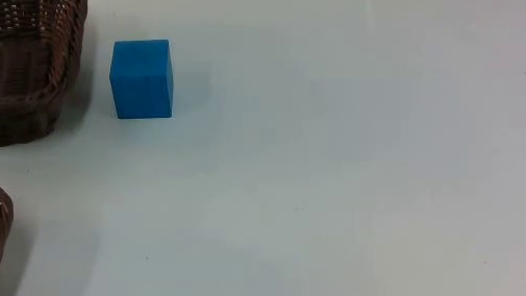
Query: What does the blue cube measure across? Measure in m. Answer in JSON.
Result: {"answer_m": 0.054}
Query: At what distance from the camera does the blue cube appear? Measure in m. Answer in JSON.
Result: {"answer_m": 0.537}
